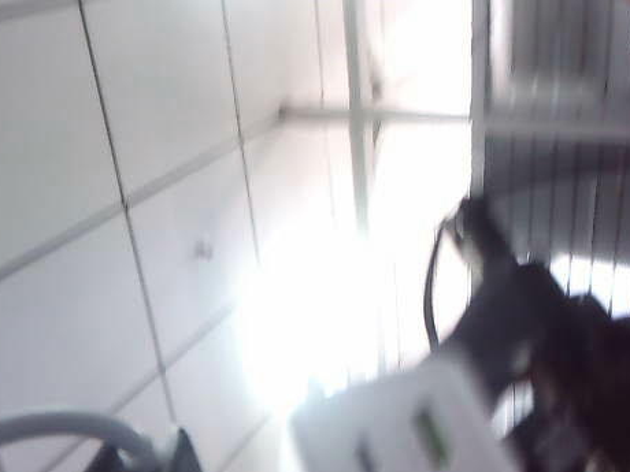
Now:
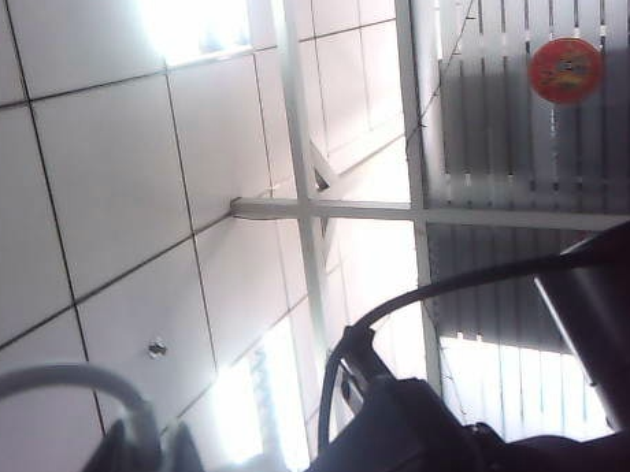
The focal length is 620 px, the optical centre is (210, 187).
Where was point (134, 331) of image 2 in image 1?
[181, 236]
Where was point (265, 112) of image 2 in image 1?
[319, 14]
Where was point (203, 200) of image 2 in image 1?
[252, 104]
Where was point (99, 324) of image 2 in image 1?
[148, 229]
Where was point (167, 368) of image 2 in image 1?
[212, 272]
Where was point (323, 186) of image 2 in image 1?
[377, 91]
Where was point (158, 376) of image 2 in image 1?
[203, 279]
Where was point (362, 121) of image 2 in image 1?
[421, 24]
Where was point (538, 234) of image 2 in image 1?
[606, 146]
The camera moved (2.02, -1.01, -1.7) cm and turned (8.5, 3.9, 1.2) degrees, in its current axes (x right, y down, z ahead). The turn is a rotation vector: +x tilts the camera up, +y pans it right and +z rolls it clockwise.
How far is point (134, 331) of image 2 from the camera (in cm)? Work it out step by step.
Match in image 1: (181, 236)
Lens distortion: small
Without the rotation = (181, 236) rotated by (-8.5, -3.9, -1.2) degrees = (139, 332)
Disparity in x = 139 − 134 = 5 px, too small to triangulate
Depth by eye ≈ 186.8 cm
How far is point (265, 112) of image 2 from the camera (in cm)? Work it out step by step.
Match in image 1: (319, 14)
Lens distortion: small
Without the rotation = (319, 14) rotated by (-8.5, -3.9, -1.2) degrees = (271, 109)
Disparity in x = 271 − 265 = 6 px, too small to triangulate
Depth by eye ≈ 241.8 cm
